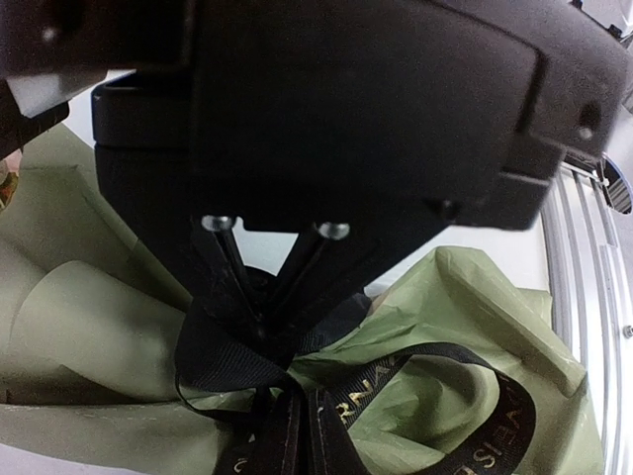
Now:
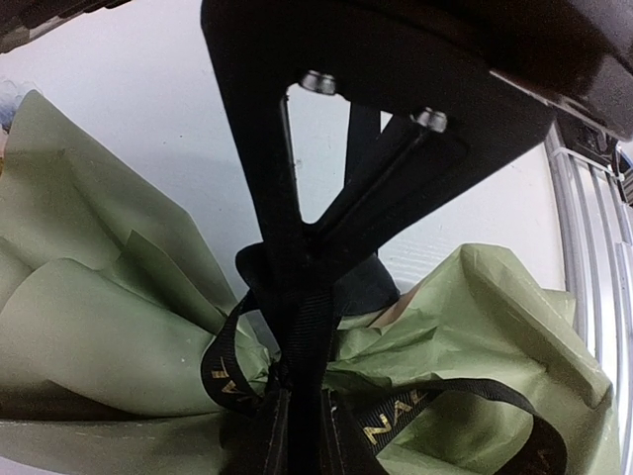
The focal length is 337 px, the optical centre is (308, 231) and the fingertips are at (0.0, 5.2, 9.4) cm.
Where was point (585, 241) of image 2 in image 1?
[568, 245]
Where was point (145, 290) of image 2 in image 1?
[151, 289]
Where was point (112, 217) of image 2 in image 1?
[119, 224]
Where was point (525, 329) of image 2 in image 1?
[499, 324]
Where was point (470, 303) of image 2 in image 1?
[447, 301]
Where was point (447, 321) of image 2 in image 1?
[426, 318]
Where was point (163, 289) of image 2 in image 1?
[166, 290]
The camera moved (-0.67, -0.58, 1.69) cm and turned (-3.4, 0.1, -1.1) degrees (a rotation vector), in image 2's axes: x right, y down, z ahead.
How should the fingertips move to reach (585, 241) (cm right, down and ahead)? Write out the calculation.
Match in image 1: (568, 245)
Lens distortion: too large to triangulate
Depth by eye ≈ 21.2 cm
Right of the camera ≈ 22.7 cm
Down from the camera ≈ 0.9 cm
From the fingertips = (right, down, depth) − fingertips = (22.7, 0.9, 21.2) − (0.0, 5.2, 9.4) = (22.7, -4.3, 11.8) cm
If I closed now, would that point be between the fingertips? no
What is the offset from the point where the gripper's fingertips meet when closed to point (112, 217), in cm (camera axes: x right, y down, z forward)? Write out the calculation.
Match in image 1: (119, 224)
Lens distortion: too large to triangulate
Depth by eye ≈ 13.1 cm
Right of the camera ≈ -8.6 cm
Down from the camera ≈ -0.6 cm
From the fingertips = (right, down, depth) − fingertips = (-8.6, -0.6, 13.1) − (0.0, 5.2, 9.4) = (-8.6, -5.8, 3.7) cm
If I closed now, would that point be between the fingertips? no
